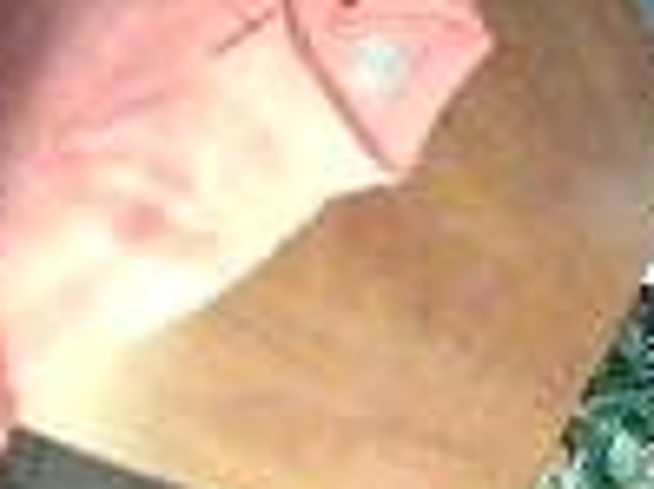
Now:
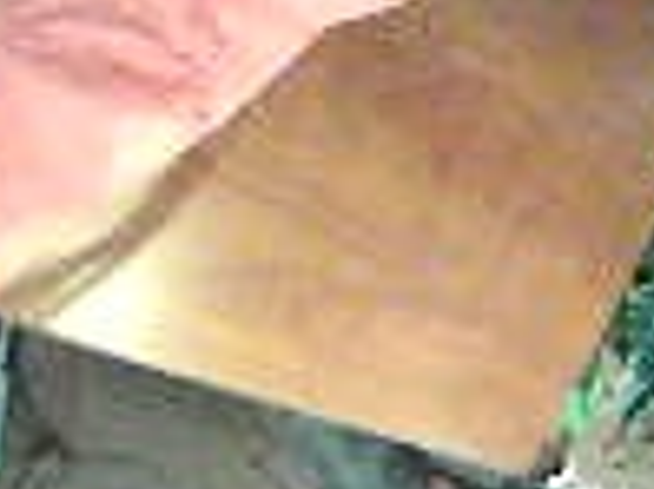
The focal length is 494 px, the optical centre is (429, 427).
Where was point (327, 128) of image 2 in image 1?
[326, 278]
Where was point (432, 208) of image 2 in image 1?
[411, 343]
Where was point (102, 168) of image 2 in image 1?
[129, 308]
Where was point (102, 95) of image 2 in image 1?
[135, 240]
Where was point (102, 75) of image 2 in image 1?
[136, 221]
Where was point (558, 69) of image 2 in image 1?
[527, 223]
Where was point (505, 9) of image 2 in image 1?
[487, 172]
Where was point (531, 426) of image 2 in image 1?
out of view
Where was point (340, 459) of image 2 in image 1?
out of view
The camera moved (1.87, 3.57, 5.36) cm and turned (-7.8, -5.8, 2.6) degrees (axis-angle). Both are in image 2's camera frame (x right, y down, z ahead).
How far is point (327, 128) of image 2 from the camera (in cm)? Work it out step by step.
Match in image 1: (326, 278)
Lens distortion: too large to triangulate
Estimated depth ≈ 26.5 cm
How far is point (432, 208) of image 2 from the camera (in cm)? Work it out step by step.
Match in image 1: (411, 343)
Lens distortion: too large to triangulate
Estimated depth ≈ 32.3 cm
